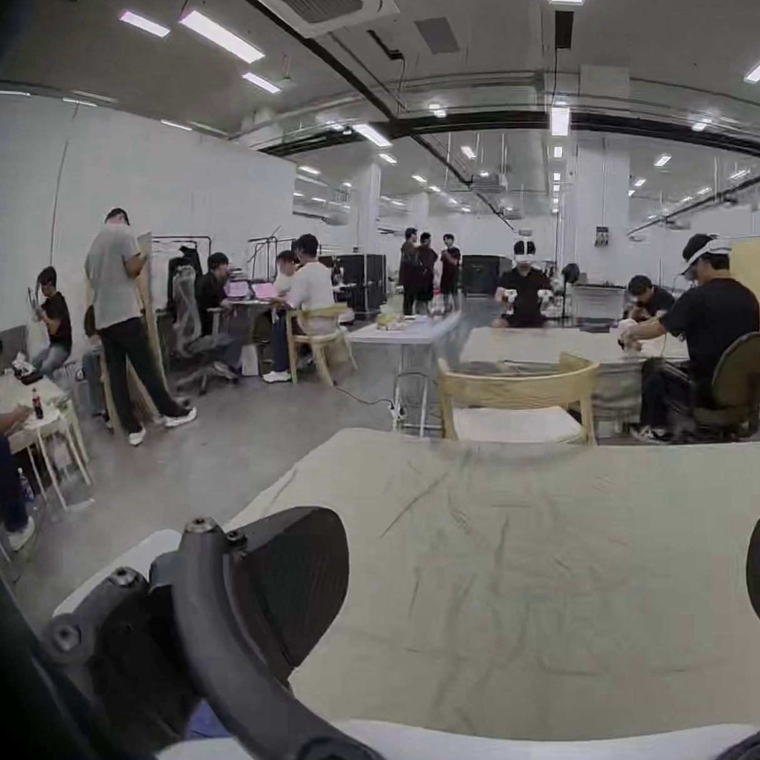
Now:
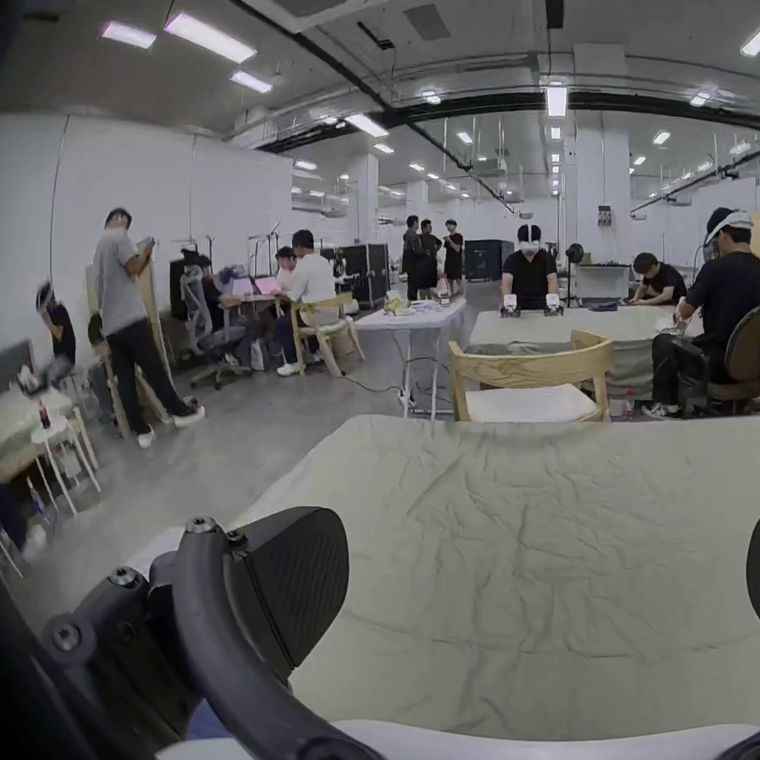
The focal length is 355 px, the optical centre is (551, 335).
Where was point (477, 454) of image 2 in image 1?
[461, 472]
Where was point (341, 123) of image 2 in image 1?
[347, 130]
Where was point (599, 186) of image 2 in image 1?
[598, 207]
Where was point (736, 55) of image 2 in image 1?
[740, 82]
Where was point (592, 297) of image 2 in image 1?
[587, 317]
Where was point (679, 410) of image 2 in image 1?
[667, 433]
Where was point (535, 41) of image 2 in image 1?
[543, 60]
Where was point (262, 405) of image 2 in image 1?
[253, 411]
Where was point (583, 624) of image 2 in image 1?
[555, 642]
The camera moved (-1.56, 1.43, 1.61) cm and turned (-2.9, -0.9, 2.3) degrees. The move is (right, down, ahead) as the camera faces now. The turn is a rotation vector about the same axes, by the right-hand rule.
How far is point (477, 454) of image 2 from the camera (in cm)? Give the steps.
Same point in image 1: (461, 472)
Lens distortion: too large to triangulate
Depth by eye ≈ 87.6 cm
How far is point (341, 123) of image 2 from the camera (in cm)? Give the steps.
Same point in image 1: (347, 130)
Lens distortion: too large to triangulate
Depth by eye ≈ 527.0 cm
